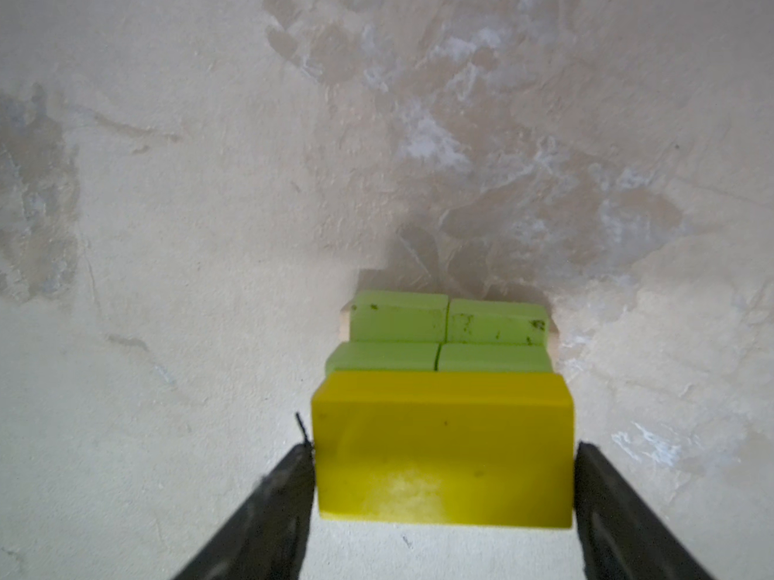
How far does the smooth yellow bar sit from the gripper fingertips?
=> 1.0 centimeters
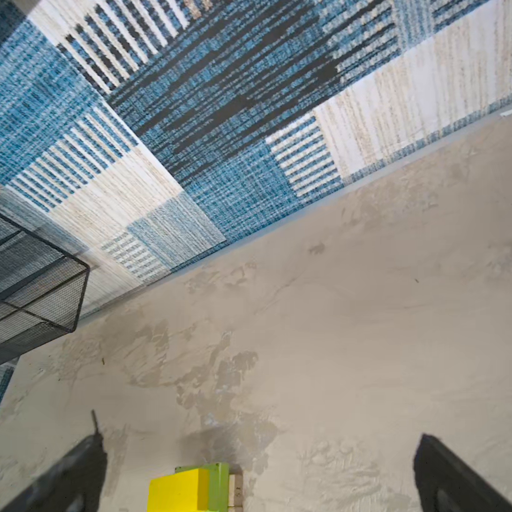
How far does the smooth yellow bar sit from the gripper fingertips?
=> 23.7 centimeters
